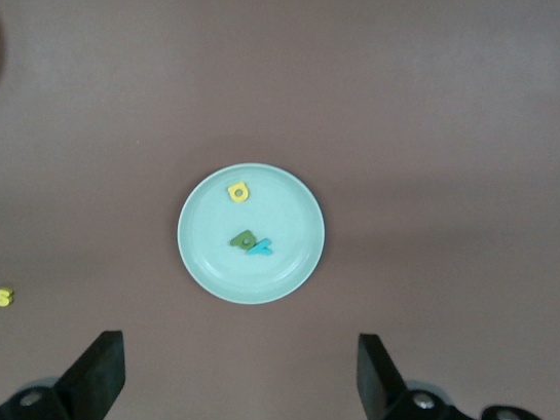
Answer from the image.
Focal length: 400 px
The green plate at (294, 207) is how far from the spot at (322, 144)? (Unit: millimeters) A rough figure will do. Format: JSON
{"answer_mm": 95}
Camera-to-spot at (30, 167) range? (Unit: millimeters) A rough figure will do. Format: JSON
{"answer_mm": 520}
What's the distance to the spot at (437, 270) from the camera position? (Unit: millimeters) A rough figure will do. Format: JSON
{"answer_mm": 599}
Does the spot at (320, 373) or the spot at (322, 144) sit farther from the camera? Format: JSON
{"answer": "spot at (320, 373)"}
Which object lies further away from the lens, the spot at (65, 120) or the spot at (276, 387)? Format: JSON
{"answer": "spot at (276, 387)"}
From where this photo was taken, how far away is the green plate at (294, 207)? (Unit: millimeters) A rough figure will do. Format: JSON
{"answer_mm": 552}
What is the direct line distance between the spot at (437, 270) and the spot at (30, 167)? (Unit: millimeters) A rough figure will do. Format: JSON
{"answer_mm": 593}
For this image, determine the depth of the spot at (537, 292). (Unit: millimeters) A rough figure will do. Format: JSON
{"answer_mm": 619}
